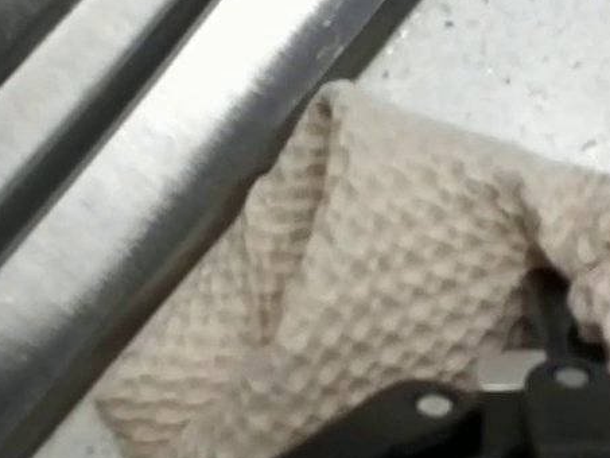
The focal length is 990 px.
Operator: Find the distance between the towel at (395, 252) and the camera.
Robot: 171 millimeters
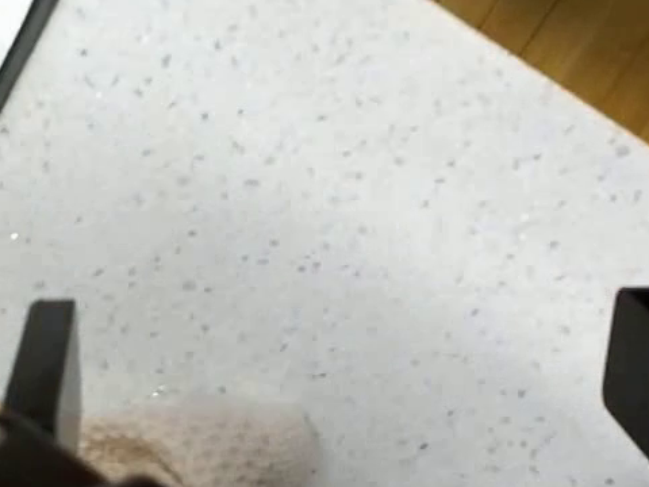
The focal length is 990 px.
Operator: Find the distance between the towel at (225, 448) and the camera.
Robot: 288 millimeters
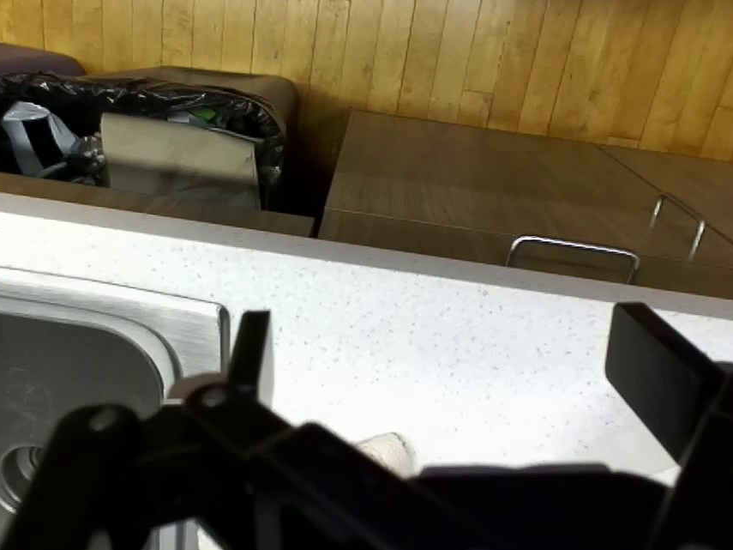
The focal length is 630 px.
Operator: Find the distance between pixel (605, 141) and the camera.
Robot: 1190 millimeters
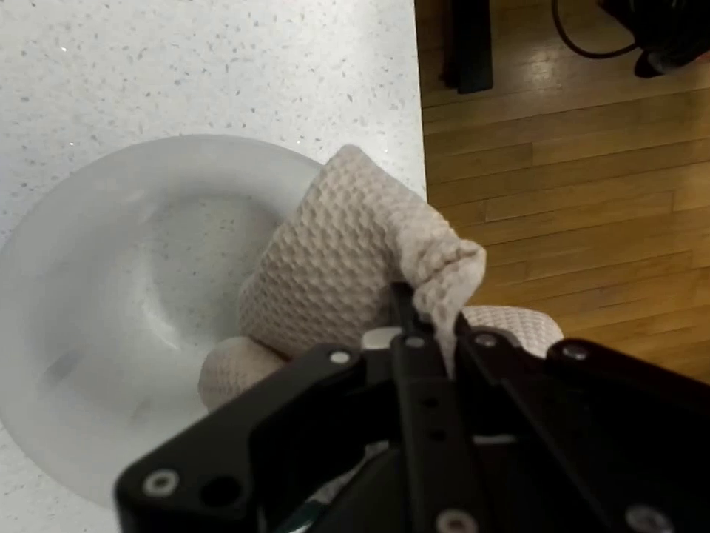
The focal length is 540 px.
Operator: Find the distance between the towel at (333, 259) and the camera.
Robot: 181 millimeters
